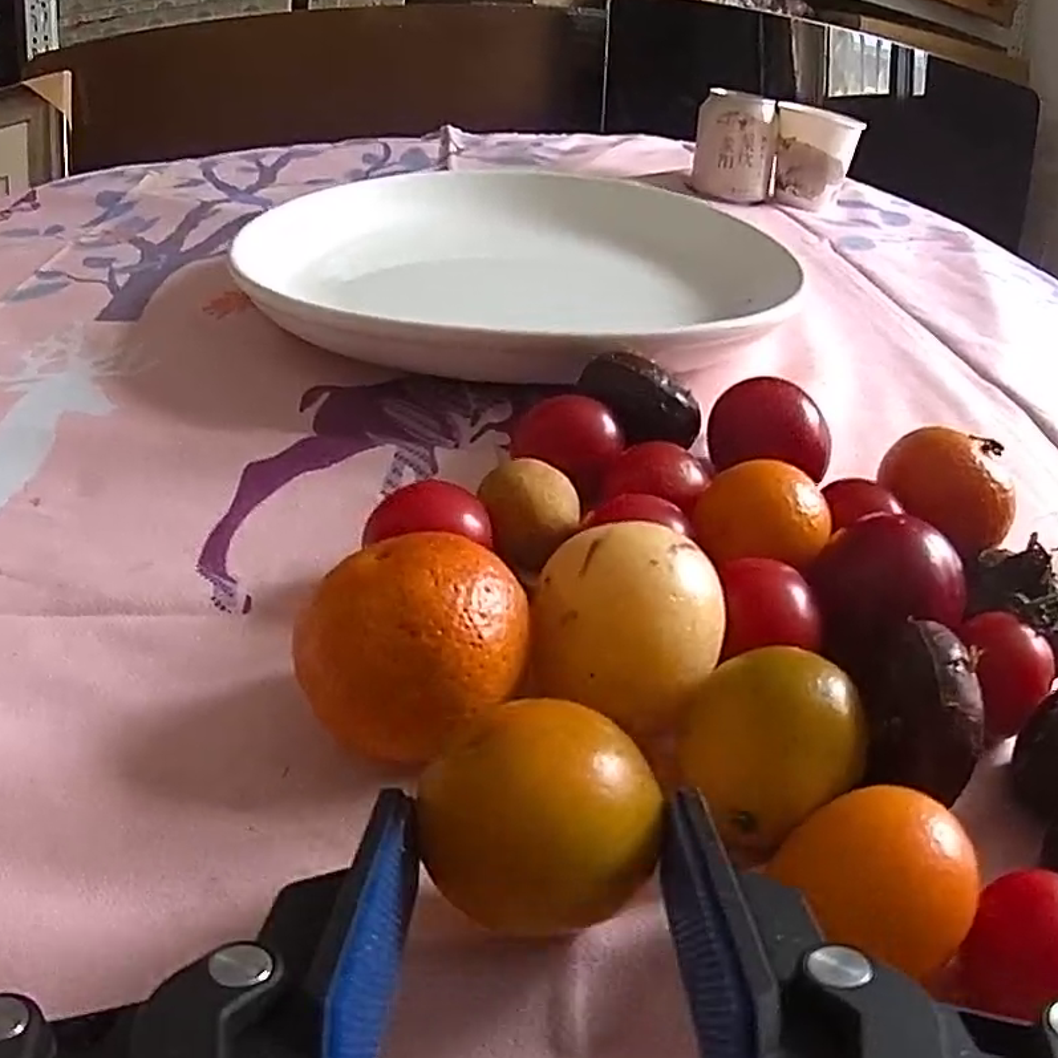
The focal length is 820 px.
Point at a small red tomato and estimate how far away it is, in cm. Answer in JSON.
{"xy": [1038, 940], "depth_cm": 10.7}
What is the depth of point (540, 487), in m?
0.206
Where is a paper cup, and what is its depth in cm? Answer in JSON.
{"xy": [817, 142], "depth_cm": 54.4}
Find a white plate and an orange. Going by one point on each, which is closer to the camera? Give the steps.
White plate: pixel (470, 274), depth ≈ 37.1 cm
Orange: pixel (412, 640), depth ≈ 14.3 cm
Comparison: 14.3 < 37.1
Answer: orange
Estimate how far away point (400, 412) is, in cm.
27.5
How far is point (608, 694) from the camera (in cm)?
15.5
